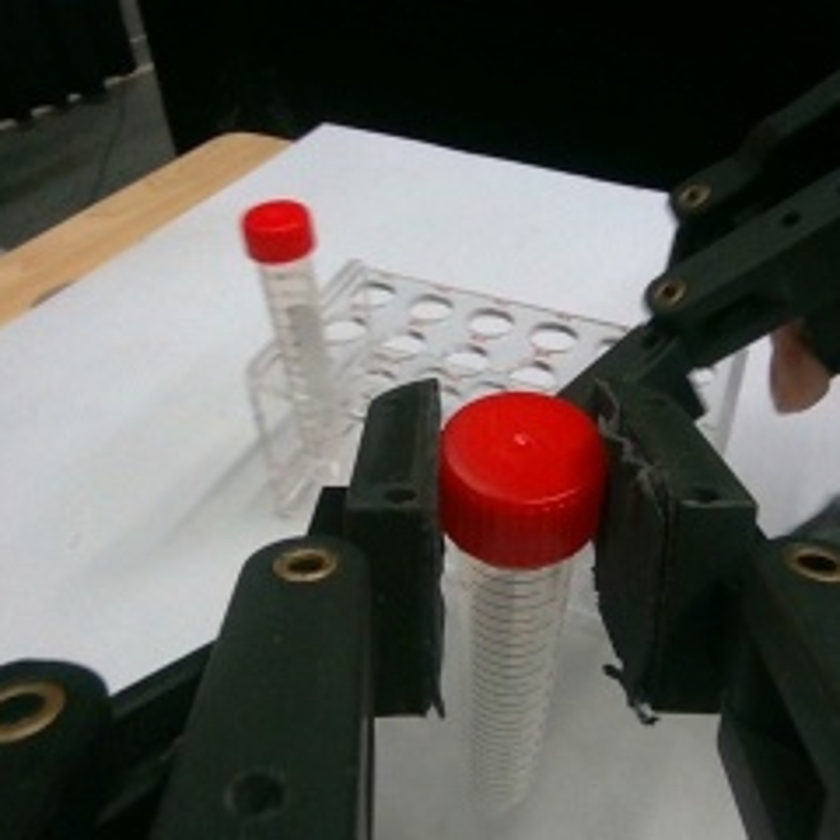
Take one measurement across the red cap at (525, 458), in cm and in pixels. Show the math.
Real size ≈ 2.0 cm
Edge pixels: (525, 393), (525, 568)
Size in the image = 568 - 393 = 175 px
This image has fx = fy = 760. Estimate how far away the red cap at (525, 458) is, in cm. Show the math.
Depth = focal length · real size / size in the image = 760 · 2.0 / 175 = 8.7 cm
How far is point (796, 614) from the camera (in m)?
0.061
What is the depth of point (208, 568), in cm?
28.5
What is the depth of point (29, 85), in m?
2.132
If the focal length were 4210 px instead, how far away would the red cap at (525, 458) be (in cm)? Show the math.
Depth = focal length · real size / size in the image = 4210 · 2.0 / 175 = 48.1 cm
